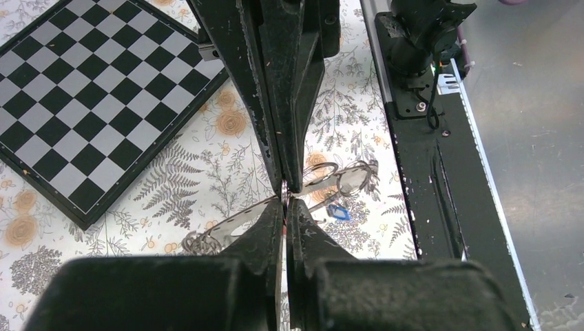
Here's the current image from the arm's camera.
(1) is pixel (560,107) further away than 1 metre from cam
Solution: no
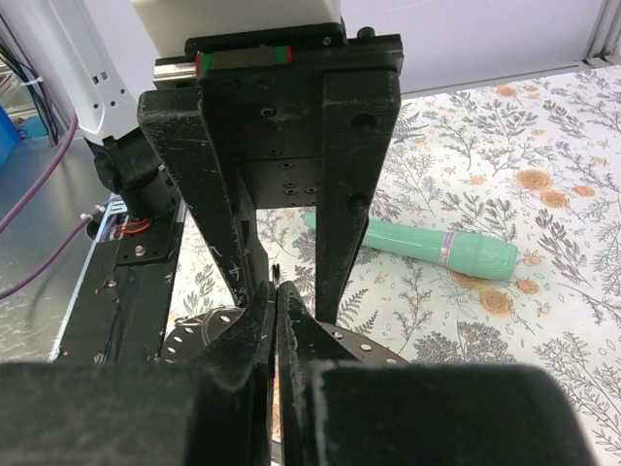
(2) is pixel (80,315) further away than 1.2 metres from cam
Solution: no
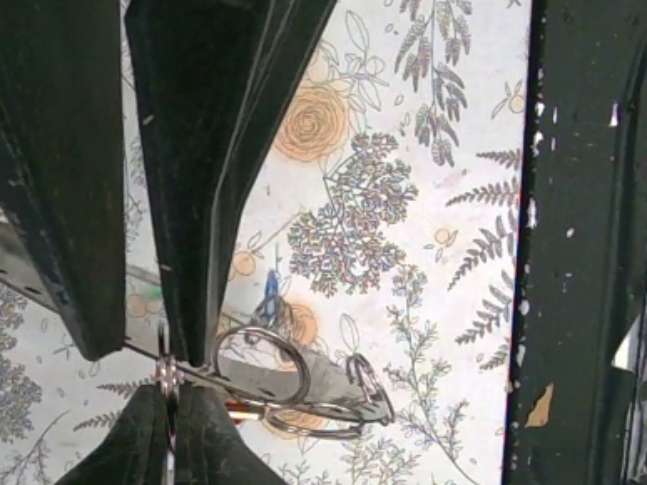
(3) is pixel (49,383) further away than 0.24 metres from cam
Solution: yes
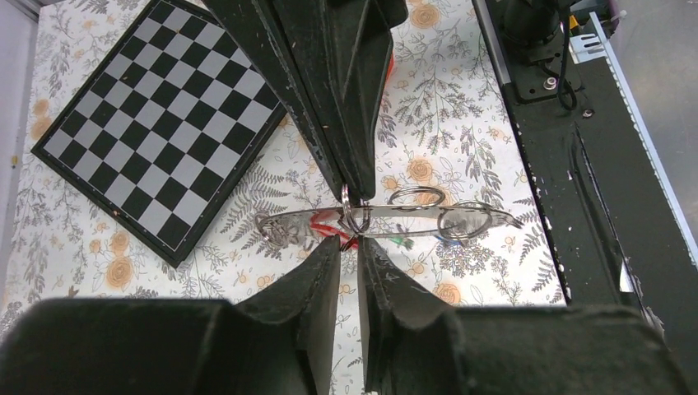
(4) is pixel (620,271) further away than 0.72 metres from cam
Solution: no
